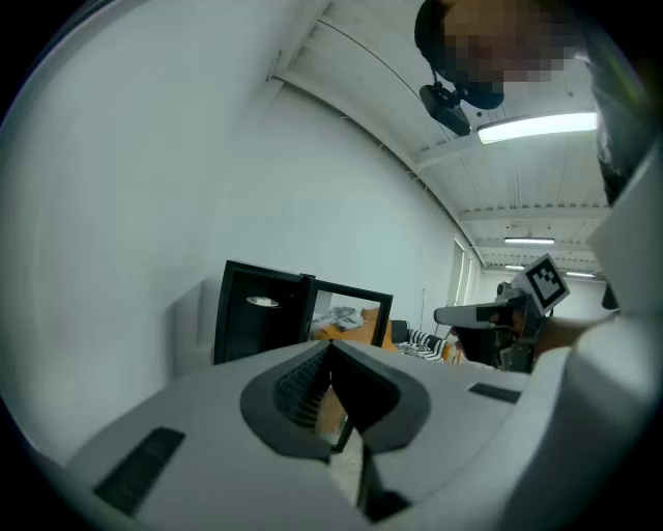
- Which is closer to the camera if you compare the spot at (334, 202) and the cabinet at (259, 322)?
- The cabinet at (259, 322).
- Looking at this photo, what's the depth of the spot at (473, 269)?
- About 4.10 meters.
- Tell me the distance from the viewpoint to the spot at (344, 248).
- About 1.41 meters.
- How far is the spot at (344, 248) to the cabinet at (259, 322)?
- About 0.93 meters.
